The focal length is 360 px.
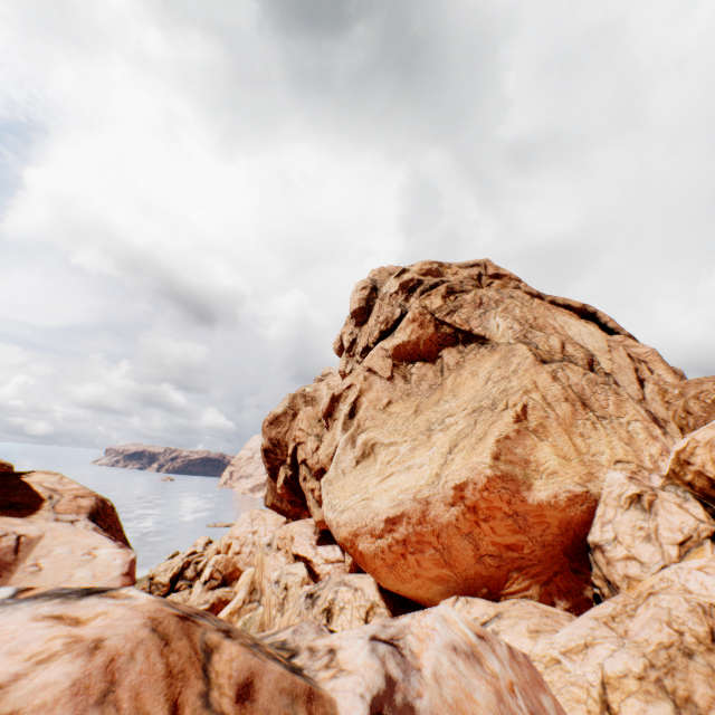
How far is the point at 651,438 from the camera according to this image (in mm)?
17141

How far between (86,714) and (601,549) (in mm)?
15719

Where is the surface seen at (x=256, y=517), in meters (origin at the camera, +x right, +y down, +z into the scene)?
(-14.08, 22.32, 49.78)

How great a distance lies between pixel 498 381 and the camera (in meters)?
19.5

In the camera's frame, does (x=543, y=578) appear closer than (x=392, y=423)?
Yes

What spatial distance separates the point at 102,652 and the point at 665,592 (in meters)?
13.0

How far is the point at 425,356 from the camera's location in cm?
2388

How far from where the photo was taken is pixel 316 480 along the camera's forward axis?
2334 cm

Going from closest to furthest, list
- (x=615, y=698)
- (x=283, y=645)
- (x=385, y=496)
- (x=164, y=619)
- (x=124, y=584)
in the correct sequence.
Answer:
1. (x=164, y=619)
2. (x=283, y=645)
3. (x=615, y=698)
4. (x=385, y=496)
5. (x=124, y=584)

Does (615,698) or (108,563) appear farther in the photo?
(108,563)

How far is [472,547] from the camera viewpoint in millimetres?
14508

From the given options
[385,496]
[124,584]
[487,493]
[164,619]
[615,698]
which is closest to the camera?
[164,619]

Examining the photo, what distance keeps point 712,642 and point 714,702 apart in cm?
130

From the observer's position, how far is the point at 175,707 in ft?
8.96

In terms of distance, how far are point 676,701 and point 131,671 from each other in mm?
10442

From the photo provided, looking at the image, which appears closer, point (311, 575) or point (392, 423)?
point (392, 423)

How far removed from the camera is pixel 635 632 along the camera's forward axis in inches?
355

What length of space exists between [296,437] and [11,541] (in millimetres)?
15454

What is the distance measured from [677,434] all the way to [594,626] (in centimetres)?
1477

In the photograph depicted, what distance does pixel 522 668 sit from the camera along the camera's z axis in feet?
19.0

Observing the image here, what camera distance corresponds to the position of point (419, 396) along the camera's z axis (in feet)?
71.6

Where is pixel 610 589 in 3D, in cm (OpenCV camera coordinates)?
(895, 820, 1264)

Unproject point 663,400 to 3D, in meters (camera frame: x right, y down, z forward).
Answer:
(18.02, 2.54, 21.08)
